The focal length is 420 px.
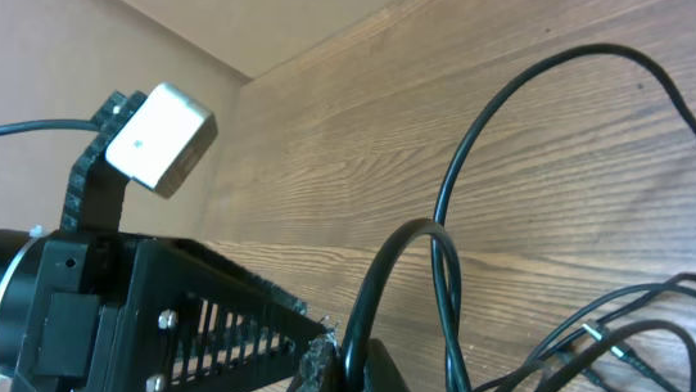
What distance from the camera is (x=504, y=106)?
41.3cm

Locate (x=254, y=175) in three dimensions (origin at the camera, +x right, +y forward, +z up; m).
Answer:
(-0.177, 0.804, 0.039)

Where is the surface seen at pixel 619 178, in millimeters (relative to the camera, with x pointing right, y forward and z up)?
(208, 311, 14)

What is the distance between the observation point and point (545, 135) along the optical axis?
0.370 m

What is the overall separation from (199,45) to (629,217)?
0.852 m

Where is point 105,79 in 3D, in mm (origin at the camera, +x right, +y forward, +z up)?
(-486, 850, 235)

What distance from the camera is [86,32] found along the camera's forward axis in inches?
32.64

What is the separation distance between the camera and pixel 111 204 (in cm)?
17.7

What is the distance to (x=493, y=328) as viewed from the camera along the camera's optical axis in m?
0.348

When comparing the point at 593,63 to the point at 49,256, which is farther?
the point at 593,63

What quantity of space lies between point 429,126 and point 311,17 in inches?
13.87

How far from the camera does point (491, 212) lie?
0.386 m

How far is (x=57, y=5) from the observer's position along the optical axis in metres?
0.800

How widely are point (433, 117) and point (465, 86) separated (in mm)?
49

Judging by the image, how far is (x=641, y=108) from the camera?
12.40 inches

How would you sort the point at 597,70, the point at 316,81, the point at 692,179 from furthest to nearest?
the point at 316,81
the point at 597,70
the point at 692,179

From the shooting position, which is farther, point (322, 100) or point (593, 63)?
point (322, 100)

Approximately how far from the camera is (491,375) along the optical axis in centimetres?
33.7

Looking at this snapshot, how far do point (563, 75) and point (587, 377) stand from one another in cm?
25.6

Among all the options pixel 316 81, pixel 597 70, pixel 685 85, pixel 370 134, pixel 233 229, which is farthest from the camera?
pixel 233 229

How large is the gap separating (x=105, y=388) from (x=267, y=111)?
76.3cm

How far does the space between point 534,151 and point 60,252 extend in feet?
1.175

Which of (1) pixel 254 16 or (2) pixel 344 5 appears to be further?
(1) pixel 254 16
